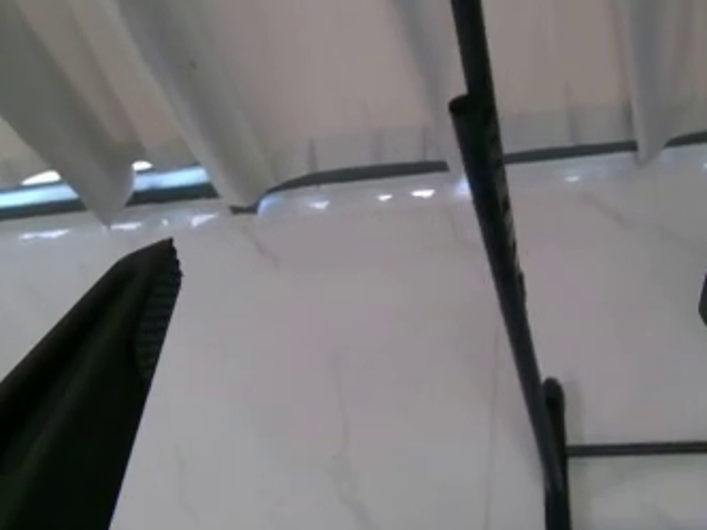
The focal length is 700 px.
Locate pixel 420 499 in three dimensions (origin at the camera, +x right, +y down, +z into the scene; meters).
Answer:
(0.113, 0.387, 1.131)

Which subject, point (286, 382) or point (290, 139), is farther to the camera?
point (290, 139)

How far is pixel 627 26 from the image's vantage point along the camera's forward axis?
4.176ft

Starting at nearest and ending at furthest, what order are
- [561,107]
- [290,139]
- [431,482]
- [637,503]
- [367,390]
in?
[637,503]
[431,482]
[367,390]
[561,107]
[290,139]

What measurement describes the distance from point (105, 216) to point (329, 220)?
24.16 inches

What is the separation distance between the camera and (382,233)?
5.137 feet

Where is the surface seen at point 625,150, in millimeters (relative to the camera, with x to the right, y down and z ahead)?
(592, -250, 1480)

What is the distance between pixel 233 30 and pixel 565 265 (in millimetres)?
835

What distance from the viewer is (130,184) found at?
6.050ft

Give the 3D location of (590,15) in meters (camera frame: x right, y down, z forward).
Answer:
(0.459, -0.480, 1.318)

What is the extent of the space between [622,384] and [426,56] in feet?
2.435

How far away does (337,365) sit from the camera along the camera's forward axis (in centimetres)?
136.1

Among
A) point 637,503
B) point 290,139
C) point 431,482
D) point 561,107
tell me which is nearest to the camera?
point 637,503

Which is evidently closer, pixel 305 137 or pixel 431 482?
pixel 431 482

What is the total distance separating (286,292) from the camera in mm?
1534

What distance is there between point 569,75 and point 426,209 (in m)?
0.416

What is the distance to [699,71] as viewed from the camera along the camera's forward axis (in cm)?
136.4

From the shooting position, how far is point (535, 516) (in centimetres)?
105.4

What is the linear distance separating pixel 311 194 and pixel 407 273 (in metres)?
0.376

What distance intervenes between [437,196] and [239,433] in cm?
68.2

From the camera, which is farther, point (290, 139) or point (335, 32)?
point (290, 139)

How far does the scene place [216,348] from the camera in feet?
4.876

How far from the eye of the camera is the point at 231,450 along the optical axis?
4.288 ft
